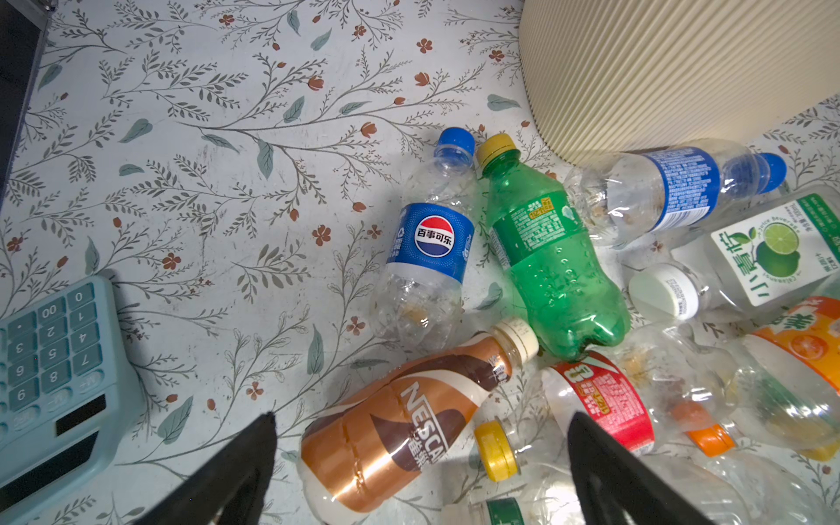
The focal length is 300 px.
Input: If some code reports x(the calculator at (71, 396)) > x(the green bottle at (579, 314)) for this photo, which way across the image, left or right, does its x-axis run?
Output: left
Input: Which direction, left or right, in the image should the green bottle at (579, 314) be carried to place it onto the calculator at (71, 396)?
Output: left
